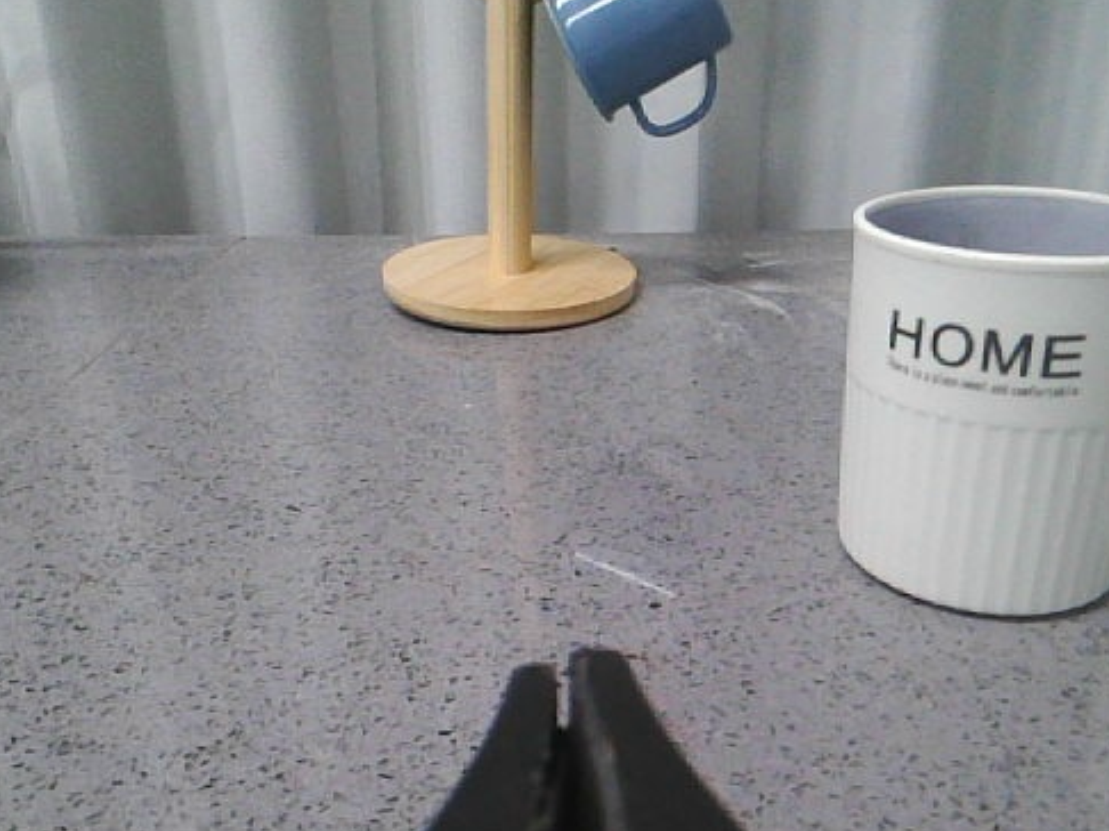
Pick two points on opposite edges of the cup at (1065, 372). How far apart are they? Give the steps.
Actual size ~ 11.6 cm
Endpoints: (1050, 612), (1077, 193)
Size in the image = sqrt((1077 - 1050)**2 + (612 - 193)**2) = 420 px
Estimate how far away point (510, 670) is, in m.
0.278
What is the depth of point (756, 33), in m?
0.682
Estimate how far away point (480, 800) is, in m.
0.085
